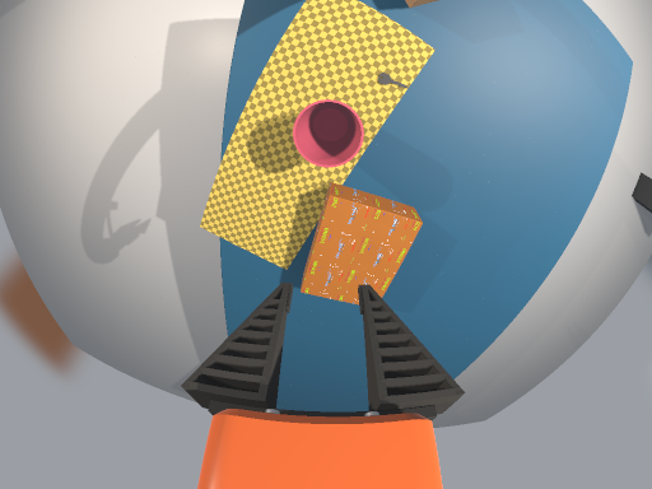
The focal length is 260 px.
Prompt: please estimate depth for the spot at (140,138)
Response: 1145mm.

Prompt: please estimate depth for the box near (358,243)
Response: 421mm.

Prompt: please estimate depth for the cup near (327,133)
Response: 375mm.

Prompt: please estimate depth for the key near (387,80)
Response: 324mm.

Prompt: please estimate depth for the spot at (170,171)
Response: 1269mm.

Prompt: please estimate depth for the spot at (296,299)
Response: 587mm.

